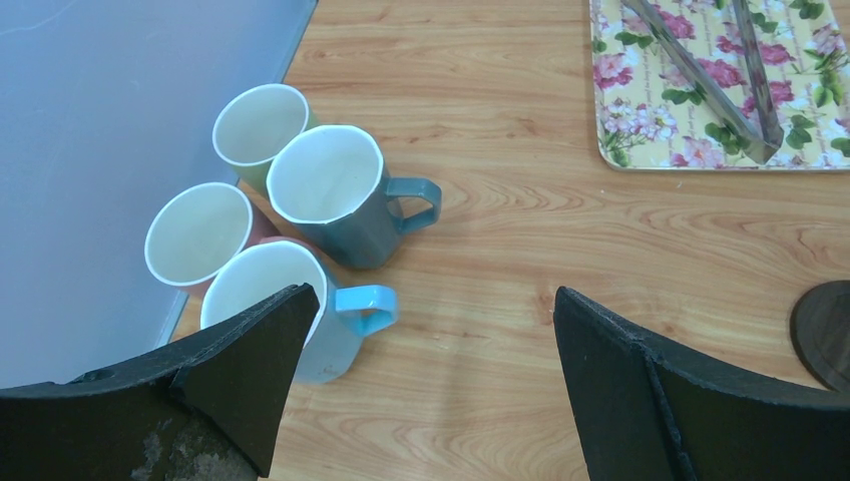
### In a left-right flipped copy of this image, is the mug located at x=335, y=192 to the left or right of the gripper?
right

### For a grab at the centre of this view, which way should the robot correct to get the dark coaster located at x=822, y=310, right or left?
right

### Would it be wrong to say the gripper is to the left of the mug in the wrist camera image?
yes

